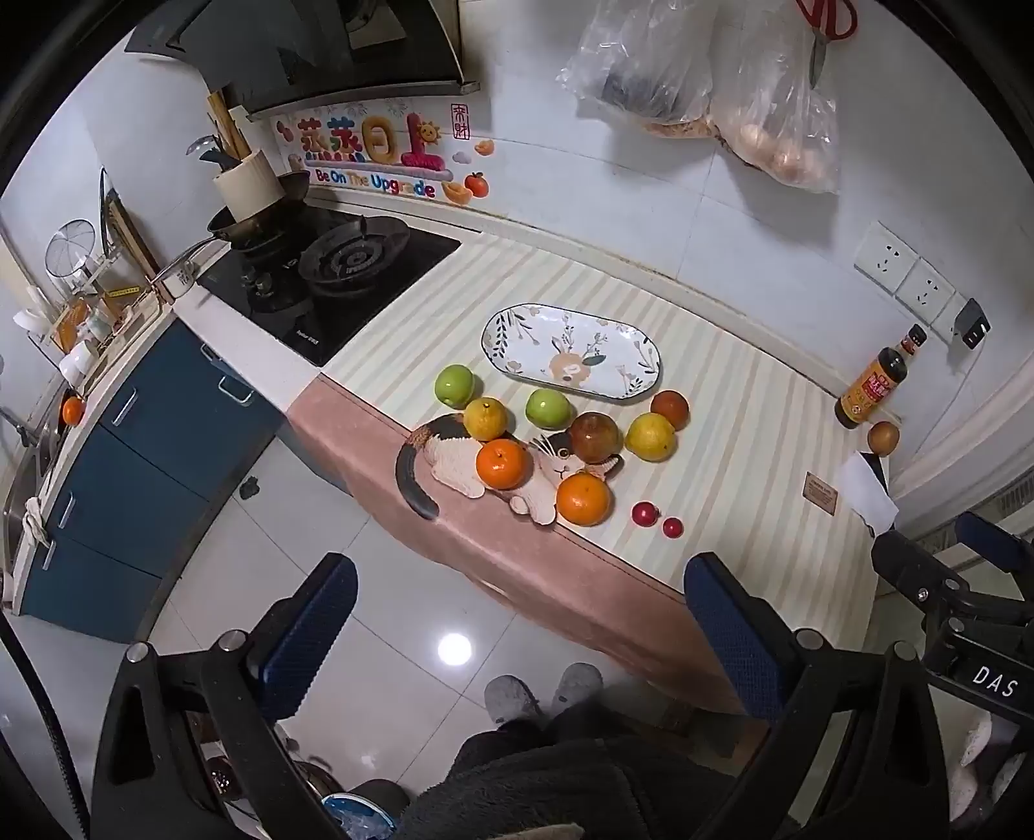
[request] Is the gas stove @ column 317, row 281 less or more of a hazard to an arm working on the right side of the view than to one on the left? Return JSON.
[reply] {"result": "less"}
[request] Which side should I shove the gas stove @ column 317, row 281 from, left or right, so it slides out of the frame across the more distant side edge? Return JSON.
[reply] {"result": "left"}
